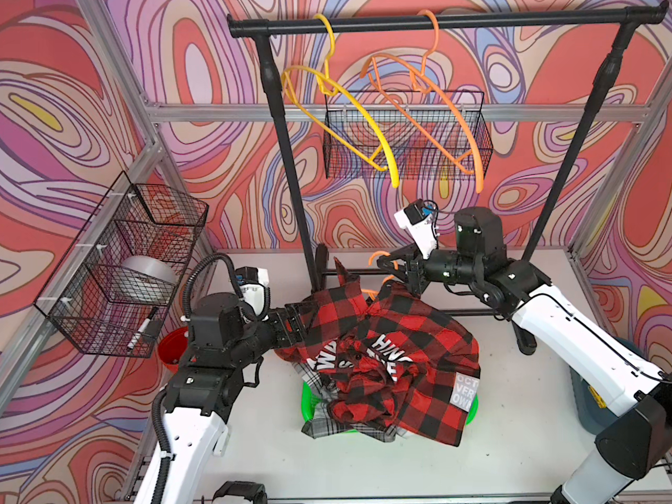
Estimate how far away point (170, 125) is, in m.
0.94
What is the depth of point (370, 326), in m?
0.76
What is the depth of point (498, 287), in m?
0.55
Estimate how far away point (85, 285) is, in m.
0.69
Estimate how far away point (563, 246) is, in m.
1.27
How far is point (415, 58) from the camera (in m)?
0.86
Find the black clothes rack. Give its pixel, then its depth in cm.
(619, 18), 59.9 cm
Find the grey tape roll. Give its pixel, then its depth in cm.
(152, 279), 71.3 cm
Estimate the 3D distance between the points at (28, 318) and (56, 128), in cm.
33.4
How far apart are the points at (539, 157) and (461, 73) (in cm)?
32.7
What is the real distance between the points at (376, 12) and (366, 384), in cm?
73.9
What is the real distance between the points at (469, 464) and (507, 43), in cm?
91.6
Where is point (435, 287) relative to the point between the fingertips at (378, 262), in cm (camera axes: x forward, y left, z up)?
-4.6, -9.9, -4.6
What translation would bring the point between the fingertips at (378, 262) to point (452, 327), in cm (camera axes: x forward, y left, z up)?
0.7, -14.0, -12.1
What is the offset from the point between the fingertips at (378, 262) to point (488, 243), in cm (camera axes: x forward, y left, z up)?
-15.3, -16.0, 1.8
